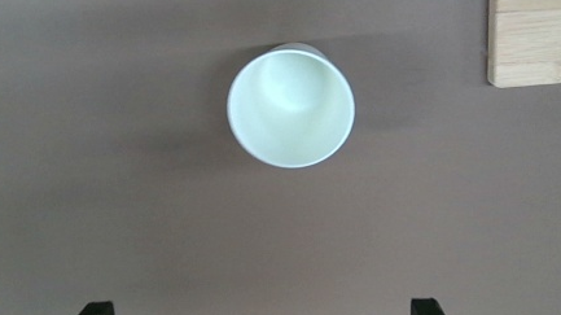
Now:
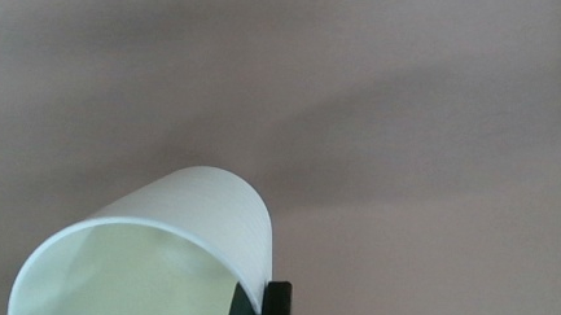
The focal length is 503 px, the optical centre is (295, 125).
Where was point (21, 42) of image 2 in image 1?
out of view
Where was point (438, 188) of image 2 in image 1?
[369, 118]
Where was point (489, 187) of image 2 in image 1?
[405, 122]
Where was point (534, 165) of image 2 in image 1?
[438, 110]
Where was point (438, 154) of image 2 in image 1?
[371, 93]
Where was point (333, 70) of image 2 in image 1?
[304, 22]
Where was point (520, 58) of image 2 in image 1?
[433, 31]
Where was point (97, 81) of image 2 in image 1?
[140, 7]
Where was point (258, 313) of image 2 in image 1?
on the gripper
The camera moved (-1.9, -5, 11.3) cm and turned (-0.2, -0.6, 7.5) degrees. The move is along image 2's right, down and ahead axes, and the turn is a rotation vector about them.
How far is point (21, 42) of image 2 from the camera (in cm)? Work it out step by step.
In image 1: out of view, so can't triangulate
Depth by eye ≈ 25.1 cm
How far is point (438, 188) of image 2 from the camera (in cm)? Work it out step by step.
In image 1: (369, 118)
Lens distortion: small
Without the rotation = (369, 118) rotated by (0.2, 0.6, -7.5) degrees = (373, 106)
Shift in y = 106 - 188 = -82 px
Pixels from centre = 106 - 125 = -19 px
Depth = (focal length * move down - pixels from centre * move ahead) / shift = (503 * (-5) - (-19) * 11.3) / (-82) = (-2515 - (-214.7)) / (-82) = -2300.3 / (-82) = 28.1 cm
